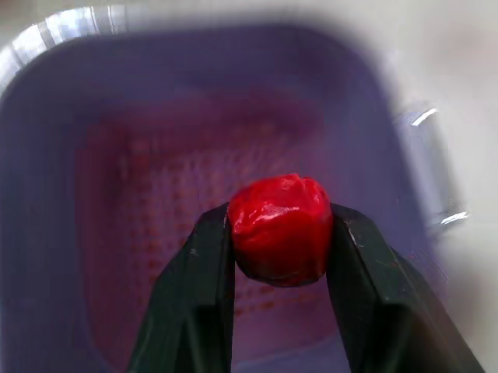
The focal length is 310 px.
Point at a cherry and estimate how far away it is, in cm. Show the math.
Pixel: (280, 224)
Edge pixels: (273, 177), (292, 286)
Apparent size = √((292 - 273)² + (286 - 177)²) = 111 px
True size ≈ 2.8 cm
Distance = focal length × true size / apparent size = 310 × 2.8 / 111 = 7.8 cm
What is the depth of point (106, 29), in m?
0.108
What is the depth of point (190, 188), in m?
0.165
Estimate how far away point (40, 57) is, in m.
0.101
